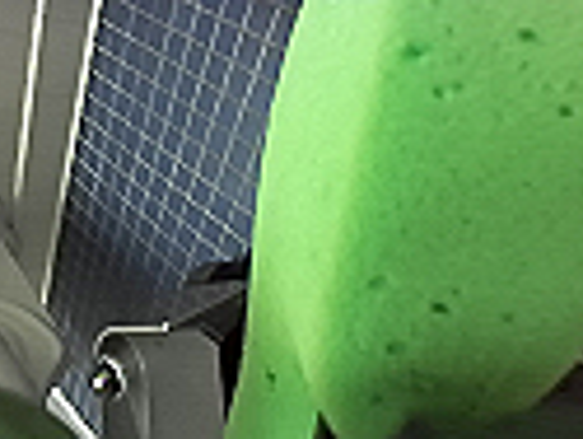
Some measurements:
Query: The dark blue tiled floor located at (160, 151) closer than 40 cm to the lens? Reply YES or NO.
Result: NO
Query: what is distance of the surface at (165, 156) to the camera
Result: Approximately 77.7 cm
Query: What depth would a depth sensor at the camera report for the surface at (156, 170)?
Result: Approximately 80.0 cm
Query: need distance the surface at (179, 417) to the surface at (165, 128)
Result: Approximately 51.7 cm
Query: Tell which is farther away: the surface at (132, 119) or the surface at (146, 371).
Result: The surface at (132, 119)
